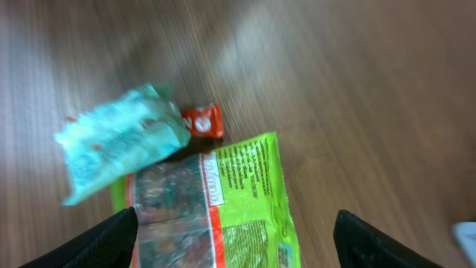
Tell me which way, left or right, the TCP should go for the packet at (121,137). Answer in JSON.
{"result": "left"}
